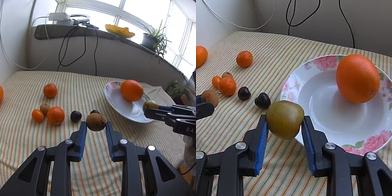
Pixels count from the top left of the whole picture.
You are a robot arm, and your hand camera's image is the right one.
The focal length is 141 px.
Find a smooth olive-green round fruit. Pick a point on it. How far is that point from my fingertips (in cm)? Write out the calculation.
Where the fingertips would meet: pixel (284, 122), depth ≈ 12.9 cm
Smooth olive-green round fruit: pixel (285, 118), depth ≈ 10.3 cm
Ahead = object depth - fingertip depth = 10.3 - 12.9 = -2.6 cm
Right of the fingertips ≈ 0.0 cm
Down from the fingertips ≈ -1.0 cm
Straight-line distance = sqrt(ahead^2 + right^2 + down^2) = sqrt((-2.6)^2 + 0.0^2 + (-1.0)^2) = 2.8 cm
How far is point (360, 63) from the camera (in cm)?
16.1
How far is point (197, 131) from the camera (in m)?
0.208
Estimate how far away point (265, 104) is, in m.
0.217
